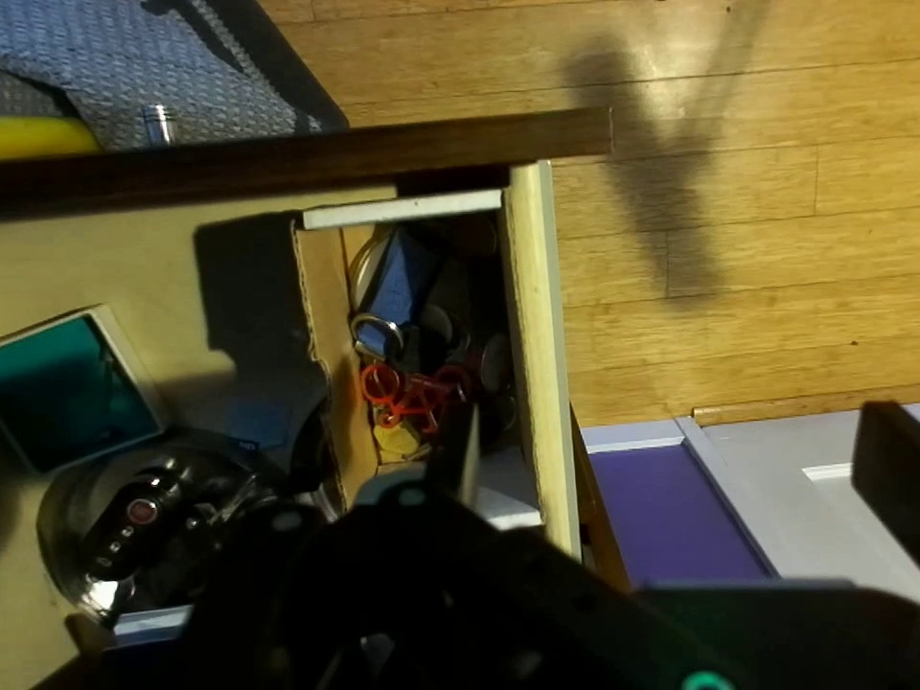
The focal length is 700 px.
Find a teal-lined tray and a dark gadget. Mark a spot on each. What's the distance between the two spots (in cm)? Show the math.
Teal-lined tray: at (63, 394), depth ≈ 36.0 cm
Dark gadget: at (127, 530), depth ≈ 37.5 cm
Gap in the image plane ≈ 7.7 cm
Depth gap = 37.5 - 36.0 = 1.5 cm
Total distance = √(gap in the image plane² + depth gap²) = √(7.7² + 1.5²) = 7.8 cm
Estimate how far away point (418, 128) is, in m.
0.238
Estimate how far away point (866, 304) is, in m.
1.466
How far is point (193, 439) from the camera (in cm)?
37.6
